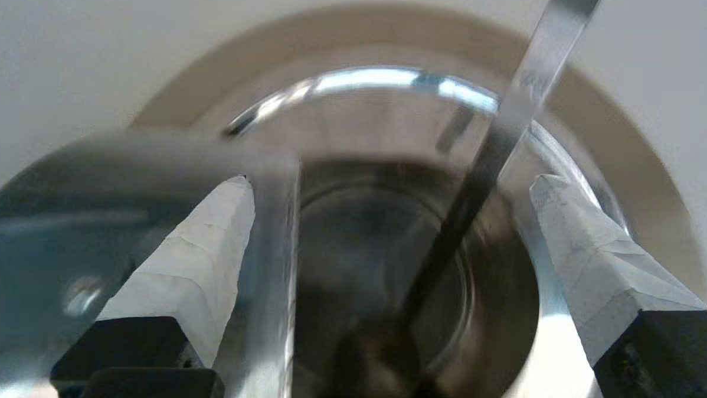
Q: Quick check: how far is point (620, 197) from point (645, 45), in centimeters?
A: 9.4 cm
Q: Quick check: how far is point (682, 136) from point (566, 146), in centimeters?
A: 6.6 cm
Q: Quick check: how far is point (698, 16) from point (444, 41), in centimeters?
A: 15.0 cm
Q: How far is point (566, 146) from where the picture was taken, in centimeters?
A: 20.3 cm
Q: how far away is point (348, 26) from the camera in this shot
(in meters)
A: 0.213 m
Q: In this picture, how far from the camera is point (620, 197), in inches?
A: 7.7 in
